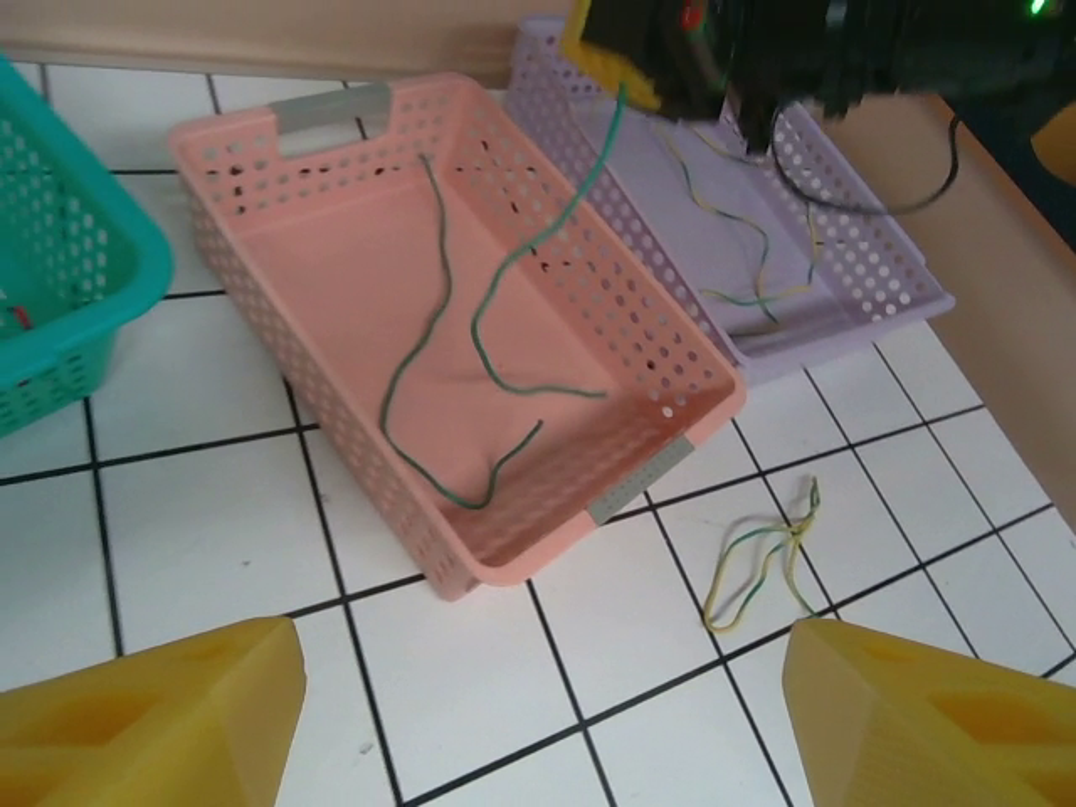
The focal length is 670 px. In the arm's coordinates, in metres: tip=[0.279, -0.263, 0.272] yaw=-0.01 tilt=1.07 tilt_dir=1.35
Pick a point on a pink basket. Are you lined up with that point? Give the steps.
Pink basket: at (505, 564)
Where the gripper would land, going straight down: (331, 771)
Offset right in the image ≈ 0.052 m
Offset up in the image ≈ 0.078 m
Image right, in the arm's axes = (cos(yaw), sin(yaw)) = (cos(-0.01), sin(-0.01)) = (1.000, -0.010)
Image up, in the arm's axes = (-sin(yaw), cos(yaw)) = (0.010, 1.000)
Move = offset right × image right + offset up × image up = 0.052 × (1.000, -0.010) + 0.078 × (0.010, 1.000) = (0.053, 0.077) m
Target = tip + move = (0.279, -0.263) + (0.053, 0.077) = (0.332, -0.186) m
Distance to move = √(0.053² + 0.077²) = 0.093 m
Lined up (within 0.02 m)? 0.093 ≥ 0.02, so no
